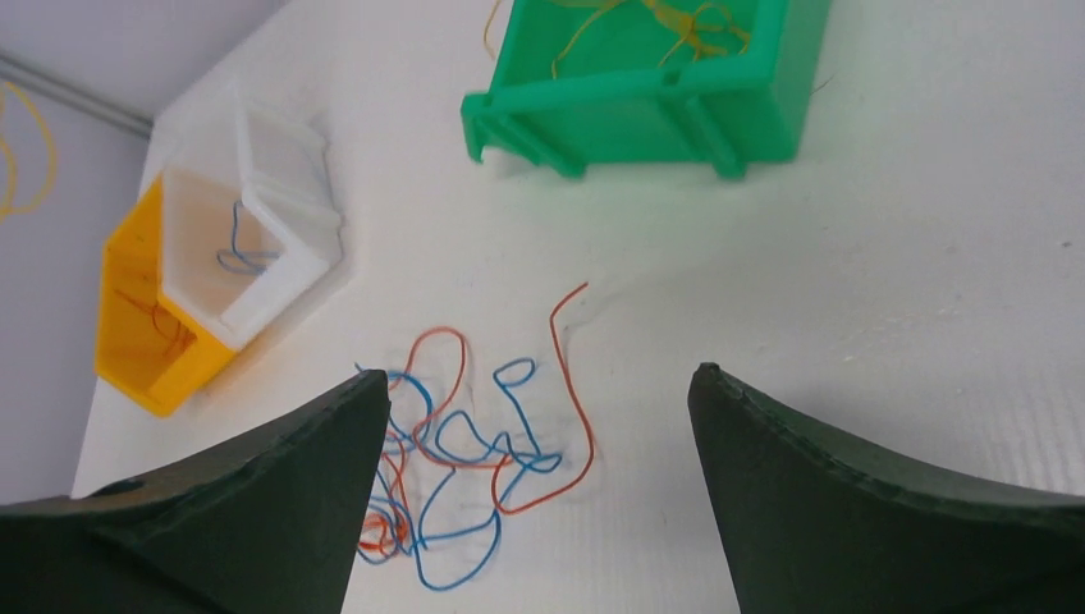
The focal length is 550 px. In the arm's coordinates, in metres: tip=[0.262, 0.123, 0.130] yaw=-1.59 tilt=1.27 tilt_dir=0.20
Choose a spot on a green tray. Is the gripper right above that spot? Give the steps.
Green tray: pixel (627, 109)
Going straight down, the gripper lands at: (699, 421)
Offset right in the image ≈ 0.006 m (as if seen from straight overhead; perspective puts the point's pixel left of the landing spot)
Offset up in the image ≈ 0.118 m
Image right, in the arm's axes = (cos(yaw), sin(yaw)) = (cos(-1.59), sin(-1.59)) = (-0.019, -1.000)
Image up, in the arm's axes = (-sin(yaw), cos(yaw)) = (1.000, -0.019)
Move = offset right × image right + offset up × image up = 0.006 × (-0.019, -1.000) + 0.118 × (1.000, -0.019) = (0.118, -0.008) m
Goal = tip + move = (0.262, 0.123) + (0.118, -0.008) = (0.380, 0.115) m
Distance to move = √(0.118² + (-0.008)²) = 0.118 m
Lined up (within 0.02 m)? 0.118 ≥ 0.02, so no
